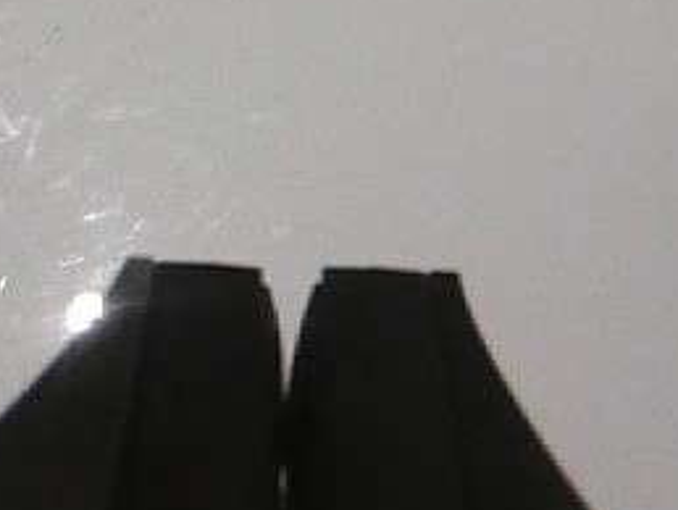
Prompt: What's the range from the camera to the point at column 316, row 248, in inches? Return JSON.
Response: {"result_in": 16.0}

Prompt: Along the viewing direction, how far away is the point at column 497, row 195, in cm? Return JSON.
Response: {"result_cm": 42.3}

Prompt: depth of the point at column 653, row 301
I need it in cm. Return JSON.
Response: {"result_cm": 40.6}

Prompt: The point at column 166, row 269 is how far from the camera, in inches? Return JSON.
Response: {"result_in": 4.6}

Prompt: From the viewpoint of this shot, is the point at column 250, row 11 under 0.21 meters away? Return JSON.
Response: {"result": false}

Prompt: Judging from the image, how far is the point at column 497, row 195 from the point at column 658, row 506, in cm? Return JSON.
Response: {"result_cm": 10.7}

